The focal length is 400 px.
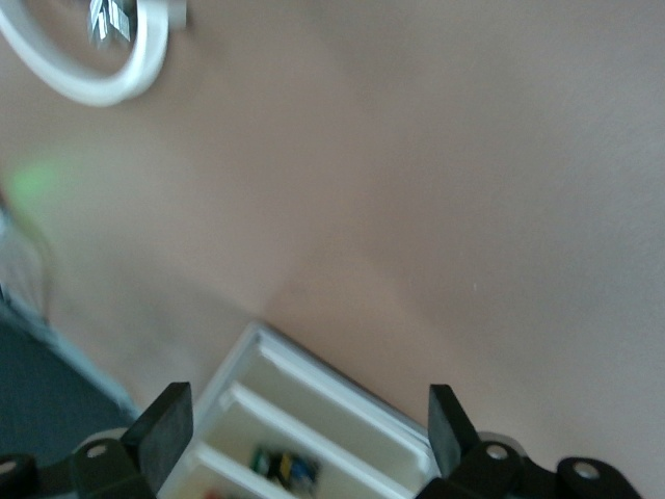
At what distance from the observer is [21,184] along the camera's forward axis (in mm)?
488

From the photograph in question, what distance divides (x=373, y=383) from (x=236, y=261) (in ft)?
0.718

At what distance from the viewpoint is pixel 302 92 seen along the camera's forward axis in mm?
310

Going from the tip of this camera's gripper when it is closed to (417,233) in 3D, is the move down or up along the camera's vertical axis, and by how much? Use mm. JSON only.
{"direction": "up", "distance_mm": 80}

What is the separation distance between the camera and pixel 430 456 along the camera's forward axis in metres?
0.499

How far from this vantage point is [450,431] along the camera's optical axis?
4.68 inches

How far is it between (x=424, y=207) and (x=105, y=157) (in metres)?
0.331

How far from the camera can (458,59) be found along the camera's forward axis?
26.4 cm

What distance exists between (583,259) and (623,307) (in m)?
0.058

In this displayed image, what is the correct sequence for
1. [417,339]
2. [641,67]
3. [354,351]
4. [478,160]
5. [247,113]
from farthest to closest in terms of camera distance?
[354,351]
[417,339]
[247,113]
[478,160]
[641,67]

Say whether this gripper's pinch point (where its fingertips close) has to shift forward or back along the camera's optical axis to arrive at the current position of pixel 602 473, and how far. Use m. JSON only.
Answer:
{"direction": "back", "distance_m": 0.072}

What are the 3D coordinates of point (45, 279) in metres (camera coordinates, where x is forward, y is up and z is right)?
(0.602, -0.038, -0.438)

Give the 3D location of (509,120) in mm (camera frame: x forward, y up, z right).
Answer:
(274, 92, 119)

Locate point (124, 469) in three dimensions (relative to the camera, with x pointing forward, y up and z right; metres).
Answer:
(0.098, -0.053, -0.052)

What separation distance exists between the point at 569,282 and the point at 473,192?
112mm

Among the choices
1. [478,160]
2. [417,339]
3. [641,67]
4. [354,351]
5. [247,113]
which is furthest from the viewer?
[354,351]

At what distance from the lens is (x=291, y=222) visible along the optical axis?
387mm

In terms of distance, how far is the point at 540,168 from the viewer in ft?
0.938

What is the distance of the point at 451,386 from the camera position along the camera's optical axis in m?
0.445

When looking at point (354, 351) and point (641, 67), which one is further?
point (354, 351)

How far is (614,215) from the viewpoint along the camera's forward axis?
0.288m

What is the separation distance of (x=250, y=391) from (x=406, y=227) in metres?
0.244

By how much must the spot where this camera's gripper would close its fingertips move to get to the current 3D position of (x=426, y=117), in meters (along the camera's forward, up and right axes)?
(0.127, 0.161, 0.076)

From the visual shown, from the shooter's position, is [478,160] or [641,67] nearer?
[641,67]

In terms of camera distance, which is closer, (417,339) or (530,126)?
(530,126)

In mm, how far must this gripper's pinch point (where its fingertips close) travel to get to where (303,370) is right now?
333

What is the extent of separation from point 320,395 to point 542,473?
0.414 metres
